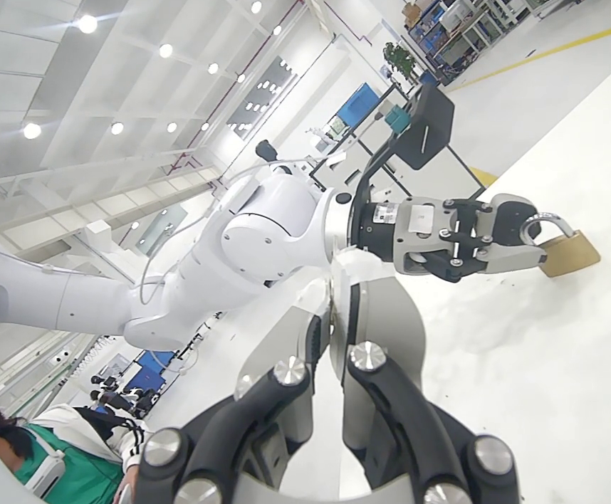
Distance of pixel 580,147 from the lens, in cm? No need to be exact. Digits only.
42
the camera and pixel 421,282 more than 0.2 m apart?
yes
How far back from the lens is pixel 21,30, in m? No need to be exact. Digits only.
2.73
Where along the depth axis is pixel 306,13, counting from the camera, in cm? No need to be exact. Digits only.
536
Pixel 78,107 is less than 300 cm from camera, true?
no
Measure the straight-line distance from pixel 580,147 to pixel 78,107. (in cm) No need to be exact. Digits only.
469
